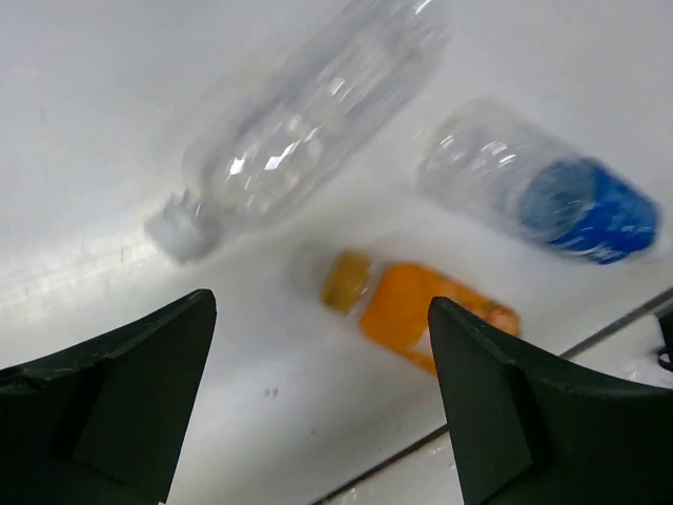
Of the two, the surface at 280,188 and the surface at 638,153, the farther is the surface at 638,153.
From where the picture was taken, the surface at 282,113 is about 0.26 m away.
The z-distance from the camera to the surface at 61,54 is 0.23 m.
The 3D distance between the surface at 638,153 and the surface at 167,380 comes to 0.39 m.
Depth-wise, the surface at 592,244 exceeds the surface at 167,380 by 0.17 m.
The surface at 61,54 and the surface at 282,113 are 0.13 m apart.
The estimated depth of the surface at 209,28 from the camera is 0.25 m.
